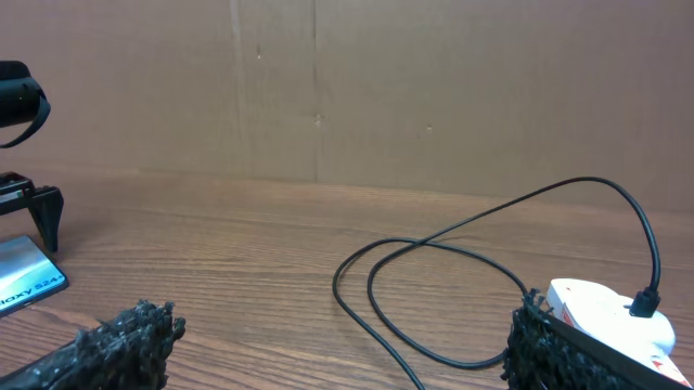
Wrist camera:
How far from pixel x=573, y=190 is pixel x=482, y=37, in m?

Roughly 0.292 m

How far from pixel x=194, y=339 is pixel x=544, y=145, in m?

Roughly 0.557 m

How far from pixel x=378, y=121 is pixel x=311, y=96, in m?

Roughly 0.123 m

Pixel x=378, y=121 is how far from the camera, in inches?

Roughly 23.6 in

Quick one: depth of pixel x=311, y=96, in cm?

Roughly 60.6 cm

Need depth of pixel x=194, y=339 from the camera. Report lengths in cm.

Roughly 32.5 cm

